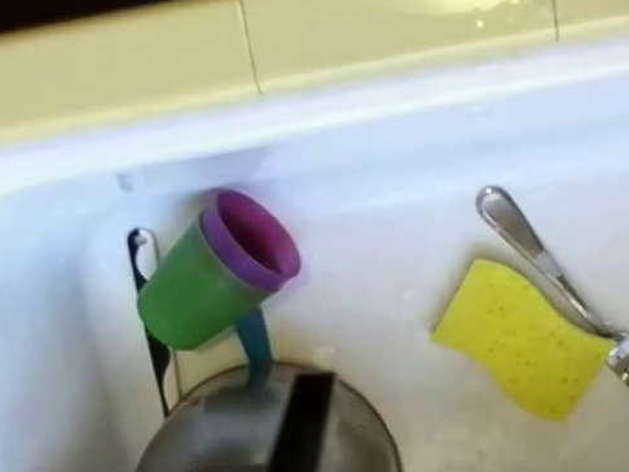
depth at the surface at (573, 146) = 63.7 centimeters
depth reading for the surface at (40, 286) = 65.6 centimeters
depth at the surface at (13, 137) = 52.2 centimeters
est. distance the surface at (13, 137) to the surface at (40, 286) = 16.2 centimeters
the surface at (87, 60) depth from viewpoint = 50.7 centimeters
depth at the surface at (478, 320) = 64.8 centimeters
